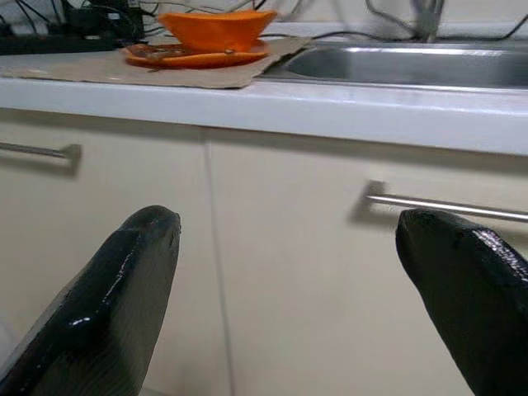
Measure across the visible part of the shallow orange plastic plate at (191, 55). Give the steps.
Actual size ≈ 21.5 cm
Endpoints: (126, 58), (268, 53)
Apparent size = √((268 - 126)² + (58 - 53)²) = 142 px
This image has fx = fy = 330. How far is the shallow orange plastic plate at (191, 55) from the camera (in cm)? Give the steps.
Distance = focal length × actual size / apparent size = 330 × 21.5 / 142 = 50.0 cm
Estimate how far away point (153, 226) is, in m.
0.081
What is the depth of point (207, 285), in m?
0.520
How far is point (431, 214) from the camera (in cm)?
8.9
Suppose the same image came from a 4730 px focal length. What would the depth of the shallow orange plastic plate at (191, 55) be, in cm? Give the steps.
Distance = focal length × actual size / apparent size = 4730 × 21.5 / 142 = 716.2 cm
